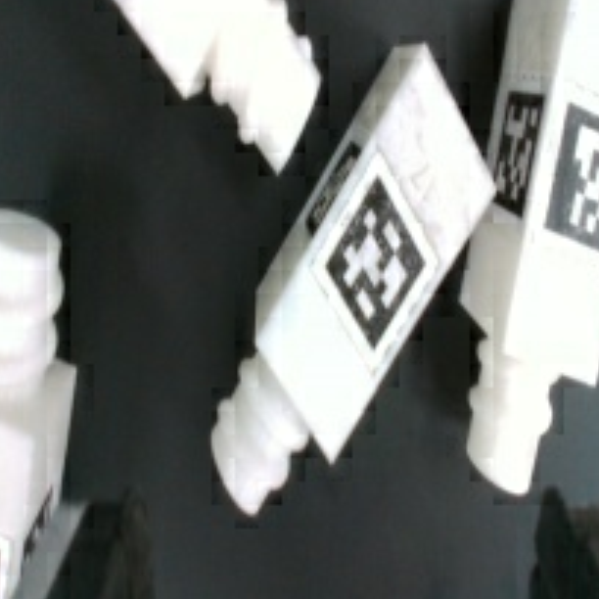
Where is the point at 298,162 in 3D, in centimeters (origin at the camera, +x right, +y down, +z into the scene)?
(0.0, -2.5, 15.0)

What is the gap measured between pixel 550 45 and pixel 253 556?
133 mm

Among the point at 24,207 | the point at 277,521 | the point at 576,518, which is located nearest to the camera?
the point at 576,518

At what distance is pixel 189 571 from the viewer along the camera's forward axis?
169 mm

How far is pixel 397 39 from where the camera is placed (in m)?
0.146

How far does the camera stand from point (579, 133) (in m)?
0.125

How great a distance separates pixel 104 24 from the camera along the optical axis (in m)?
0.140

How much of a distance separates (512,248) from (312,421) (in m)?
0.064

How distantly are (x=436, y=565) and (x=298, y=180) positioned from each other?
0.098 meters

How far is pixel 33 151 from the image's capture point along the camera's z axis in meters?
0.144

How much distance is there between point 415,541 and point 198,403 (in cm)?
8.5

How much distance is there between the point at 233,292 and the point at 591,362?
0.110 m

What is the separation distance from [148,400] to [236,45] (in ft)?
0.251

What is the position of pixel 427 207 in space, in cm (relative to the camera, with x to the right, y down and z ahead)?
(3.5, -1.4, 12.7)

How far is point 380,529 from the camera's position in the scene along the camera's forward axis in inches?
6.78

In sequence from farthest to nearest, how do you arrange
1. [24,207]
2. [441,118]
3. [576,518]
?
1. [24,207]
2. [441,118]
3. [576,518]

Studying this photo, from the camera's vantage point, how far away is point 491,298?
14.0 cm

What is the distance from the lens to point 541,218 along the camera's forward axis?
0.419ft

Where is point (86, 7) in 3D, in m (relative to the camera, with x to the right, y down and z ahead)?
(-0.063, -0.049, 0.139)

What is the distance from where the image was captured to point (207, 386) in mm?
159

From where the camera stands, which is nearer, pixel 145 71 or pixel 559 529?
pixel 559 529

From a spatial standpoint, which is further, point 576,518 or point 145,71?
point 145,71

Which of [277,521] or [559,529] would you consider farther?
[277,521]
